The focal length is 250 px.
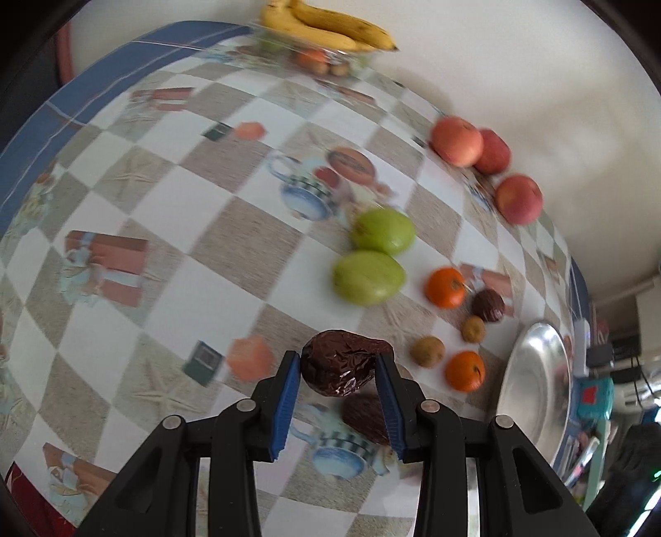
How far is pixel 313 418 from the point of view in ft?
0.49

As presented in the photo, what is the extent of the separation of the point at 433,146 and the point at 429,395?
29.2 cm

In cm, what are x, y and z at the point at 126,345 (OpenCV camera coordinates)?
(-13.4, 3.6, 12.0)

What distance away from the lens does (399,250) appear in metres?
0.18

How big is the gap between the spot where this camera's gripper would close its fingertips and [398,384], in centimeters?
5.0

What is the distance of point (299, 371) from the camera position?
0.11m

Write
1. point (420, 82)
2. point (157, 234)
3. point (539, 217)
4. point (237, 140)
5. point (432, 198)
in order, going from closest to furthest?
1. point (157, 234)
2. point (237, 140)
3. point (432, 198)
4. point (420, 82)
5. point (539, 217)

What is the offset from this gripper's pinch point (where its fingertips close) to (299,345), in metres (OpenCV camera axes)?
(-0.022, 0.001, 0.031)

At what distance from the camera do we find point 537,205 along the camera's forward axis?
25.2 cm

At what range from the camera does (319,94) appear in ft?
0.77

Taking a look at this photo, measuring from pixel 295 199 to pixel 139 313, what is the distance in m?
0.14

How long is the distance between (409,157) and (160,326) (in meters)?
0.28

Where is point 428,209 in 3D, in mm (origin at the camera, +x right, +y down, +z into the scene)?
(93, -81, 233)

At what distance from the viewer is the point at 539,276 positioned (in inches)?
11.17

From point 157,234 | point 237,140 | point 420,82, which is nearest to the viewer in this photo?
point 157,234

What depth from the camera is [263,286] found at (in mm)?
164

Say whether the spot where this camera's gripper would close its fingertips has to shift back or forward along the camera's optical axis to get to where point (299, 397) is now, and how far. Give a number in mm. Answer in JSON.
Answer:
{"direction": "forward", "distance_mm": 21}

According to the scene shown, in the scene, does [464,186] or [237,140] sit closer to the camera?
[237,140]

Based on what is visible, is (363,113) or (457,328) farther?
(363,113)

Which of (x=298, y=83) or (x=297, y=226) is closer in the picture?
(x=297, y=226)

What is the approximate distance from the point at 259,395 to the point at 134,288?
123 millimetres

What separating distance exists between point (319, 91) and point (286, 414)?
325mm

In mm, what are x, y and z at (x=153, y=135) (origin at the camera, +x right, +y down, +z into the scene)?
(-169, -145, 158)

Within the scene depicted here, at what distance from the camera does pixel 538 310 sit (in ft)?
0.86

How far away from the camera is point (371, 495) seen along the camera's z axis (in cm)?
14.6

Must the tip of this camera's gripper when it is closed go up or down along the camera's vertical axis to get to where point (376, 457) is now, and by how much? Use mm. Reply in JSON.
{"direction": "down", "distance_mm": 88}
